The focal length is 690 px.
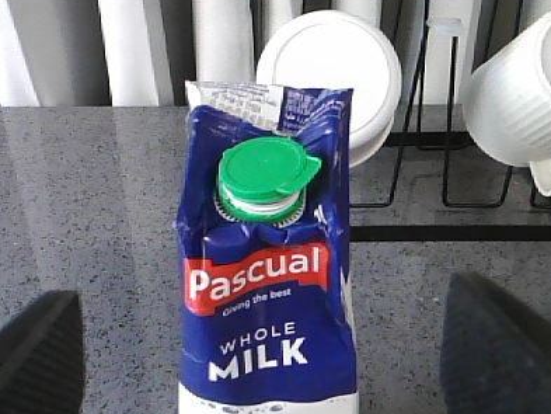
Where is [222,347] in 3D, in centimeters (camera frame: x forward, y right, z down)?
(23.8, -1.8, 4.7)

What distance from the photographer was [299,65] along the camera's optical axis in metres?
0.386

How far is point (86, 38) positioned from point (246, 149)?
1.471 ft

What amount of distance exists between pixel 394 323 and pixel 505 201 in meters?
0.154

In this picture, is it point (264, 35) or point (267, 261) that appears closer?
point (267, 261)

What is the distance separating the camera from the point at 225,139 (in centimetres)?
24.2

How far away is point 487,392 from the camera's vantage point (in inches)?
3.79

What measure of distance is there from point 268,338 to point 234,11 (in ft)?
1.295

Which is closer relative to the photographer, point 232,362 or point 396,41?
point 232,362

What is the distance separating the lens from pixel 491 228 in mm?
491

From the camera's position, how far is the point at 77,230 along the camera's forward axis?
1.654 ft

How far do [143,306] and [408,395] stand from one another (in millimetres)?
171

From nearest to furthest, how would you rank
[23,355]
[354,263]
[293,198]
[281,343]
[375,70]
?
[23,355], [293,198], [281,343], [375,70], [354,263]

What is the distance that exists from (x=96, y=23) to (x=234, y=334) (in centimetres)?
46.5

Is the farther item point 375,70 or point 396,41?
point 396,41

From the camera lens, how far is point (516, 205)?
517mm

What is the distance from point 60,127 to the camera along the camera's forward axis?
24.41 inches

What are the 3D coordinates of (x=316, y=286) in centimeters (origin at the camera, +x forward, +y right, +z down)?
(23.9, 1.4, 2.7)

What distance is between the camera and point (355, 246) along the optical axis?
488mm

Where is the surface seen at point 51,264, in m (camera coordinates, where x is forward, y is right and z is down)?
(0.476, -0.153, 0.039)

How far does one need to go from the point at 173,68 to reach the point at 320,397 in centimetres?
43.9

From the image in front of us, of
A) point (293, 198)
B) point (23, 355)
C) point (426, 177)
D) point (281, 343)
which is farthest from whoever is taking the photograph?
point (426, 177)

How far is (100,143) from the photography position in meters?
0.596
